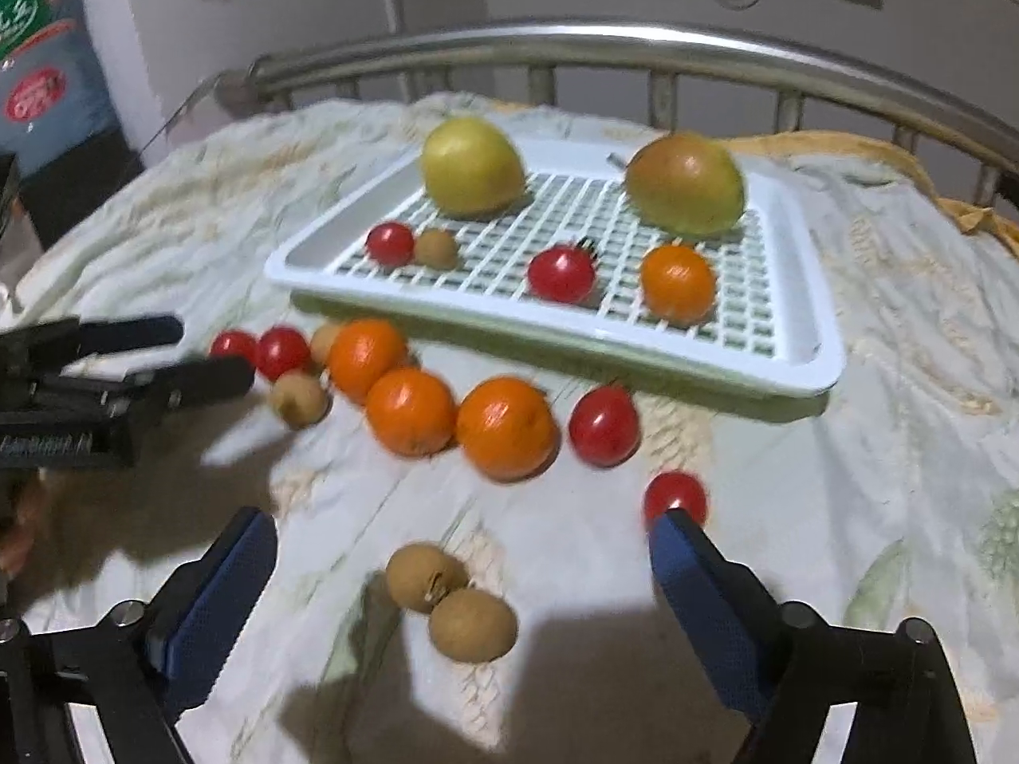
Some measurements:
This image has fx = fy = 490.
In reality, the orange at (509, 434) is 3.6 cm wide.
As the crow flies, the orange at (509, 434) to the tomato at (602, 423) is 3.7 cm.
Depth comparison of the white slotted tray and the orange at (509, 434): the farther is the white slotted tray.
